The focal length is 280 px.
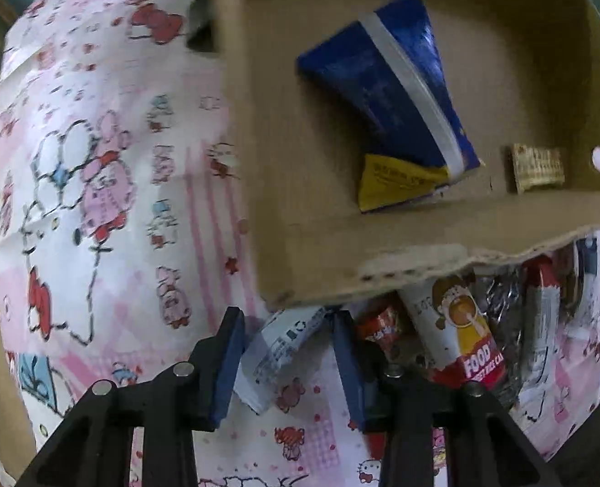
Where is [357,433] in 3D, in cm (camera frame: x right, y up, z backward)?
(3.1, -10.0, -12.1)

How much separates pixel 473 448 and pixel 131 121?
208 millimetres

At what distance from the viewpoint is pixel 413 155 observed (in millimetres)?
111

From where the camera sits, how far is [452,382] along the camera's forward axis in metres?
0.097

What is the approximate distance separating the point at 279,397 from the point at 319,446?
0.122 feet

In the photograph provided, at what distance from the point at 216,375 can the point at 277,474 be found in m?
0.093

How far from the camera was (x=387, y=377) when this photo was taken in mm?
75

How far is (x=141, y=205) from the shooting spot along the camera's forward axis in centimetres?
12.7

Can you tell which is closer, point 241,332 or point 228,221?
point 241,332

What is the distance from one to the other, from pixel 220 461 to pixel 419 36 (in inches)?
9.10

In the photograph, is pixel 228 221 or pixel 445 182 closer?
pixel 445 182

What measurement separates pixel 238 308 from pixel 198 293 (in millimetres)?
24

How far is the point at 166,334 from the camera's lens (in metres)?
0.117

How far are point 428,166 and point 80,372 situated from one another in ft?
0.667

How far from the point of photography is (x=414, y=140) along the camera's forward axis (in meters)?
0.107

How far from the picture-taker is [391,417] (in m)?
0.062

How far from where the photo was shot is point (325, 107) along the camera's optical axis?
0.131 metres

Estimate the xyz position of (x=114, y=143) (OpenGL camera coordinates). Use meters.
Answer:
(-0.108, 0.060, -0.131)

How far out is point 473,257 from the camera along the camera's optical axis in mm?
47

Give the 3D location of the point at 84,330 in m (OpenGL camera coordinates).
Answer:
(-0.112, -0.045, -0.109)

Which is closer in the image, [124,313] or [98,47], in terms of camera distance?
[124,313]
